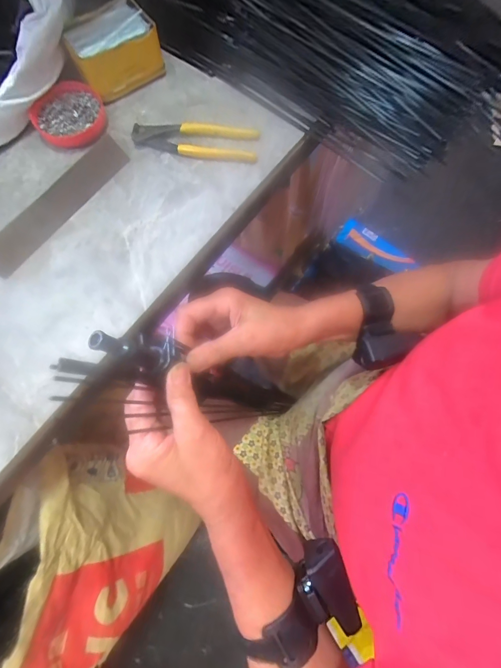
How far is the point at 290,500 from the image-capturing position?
17.70 inches

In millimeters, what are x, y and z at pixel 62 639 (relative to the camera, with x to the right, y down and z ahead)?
(-274, 443, 471)

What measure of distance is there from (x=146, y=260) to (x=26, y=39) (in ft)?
1.039

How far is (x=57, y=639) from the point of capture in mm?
467

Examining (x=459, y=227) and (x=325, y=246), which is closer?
(x=325, y=246)

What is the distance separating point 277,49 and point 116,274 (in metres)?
0.371

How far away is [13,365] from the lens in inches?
14.36

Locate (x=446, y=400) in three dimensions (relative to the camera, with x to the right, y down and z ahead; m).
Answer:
(0.143, 0.049, 0.236)

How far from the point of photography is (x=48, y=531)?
1.457 ft

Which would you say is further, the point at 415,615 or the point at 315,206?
the point at 315,206

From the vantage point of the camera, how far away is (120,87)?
0.450m

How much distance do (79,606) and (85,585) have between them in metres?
0.025

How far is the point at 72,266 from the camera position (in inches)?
15.66

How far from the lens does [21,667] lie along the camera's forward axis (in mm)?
413

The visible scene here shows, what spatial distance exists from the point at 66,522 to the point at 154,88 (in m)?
0.644

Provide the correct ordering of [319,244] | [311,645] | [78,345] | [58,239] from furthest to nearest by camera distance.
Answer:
[319,244] → [58,239] → [78,345] → [311,645]

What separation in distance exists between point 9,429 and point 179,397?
22.3 cm

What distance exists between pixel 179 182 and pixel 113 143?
0.100 metres

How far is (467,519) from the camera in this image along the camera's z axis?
0.176 metres

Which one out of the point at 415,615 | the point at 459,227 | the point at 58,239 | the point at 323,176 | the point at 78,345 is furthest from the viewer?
the point at 459,227

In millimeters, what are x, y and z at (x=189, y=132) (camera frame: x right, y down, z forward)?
(-82, -272, 439)

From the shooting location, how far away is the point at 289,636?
0.807 feet

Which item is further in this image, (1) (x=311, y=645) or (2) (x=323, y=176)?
(2) (x=323, y=176)
